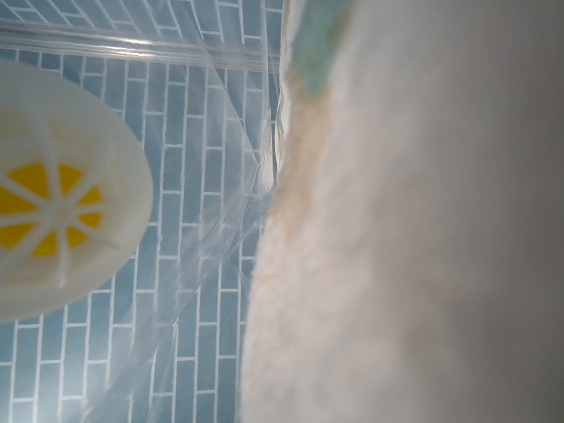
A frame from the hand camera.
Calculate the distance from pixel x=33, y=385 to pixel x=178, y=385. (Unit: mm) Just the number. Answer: 261
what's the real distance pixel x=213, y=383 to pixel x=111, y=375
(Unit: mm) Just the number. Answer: 196
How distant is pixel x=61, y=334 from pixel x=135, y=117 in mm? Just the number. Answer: 420
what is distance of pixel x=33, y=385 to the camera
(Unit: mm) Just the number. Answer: 434
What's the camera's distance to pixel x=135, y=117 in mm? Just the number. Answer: 498
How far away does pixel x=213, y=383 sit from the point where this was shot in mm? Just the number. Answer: 474
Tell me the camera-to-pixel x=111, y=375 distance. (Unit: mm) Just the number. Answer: 453
